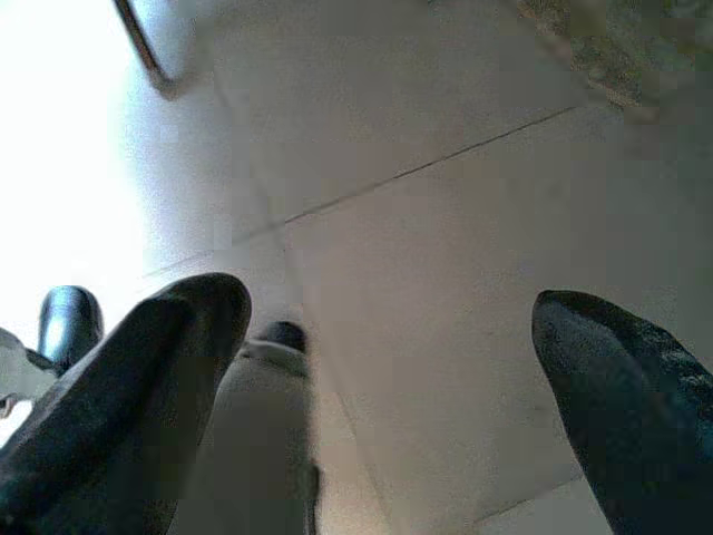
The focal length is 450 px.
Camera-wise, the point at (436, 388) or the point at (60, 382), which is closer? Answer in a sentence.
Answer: That would be the point at (60, 382).
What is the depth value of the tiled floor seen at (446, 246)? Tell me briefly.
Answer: About 63.2 cm.
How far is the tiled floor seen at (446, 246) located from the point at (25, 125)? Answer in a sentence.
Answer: My estimate is 60.8 cm.
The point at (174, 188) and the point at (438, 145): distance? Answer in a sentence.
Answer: I'd say 37.8 cm.
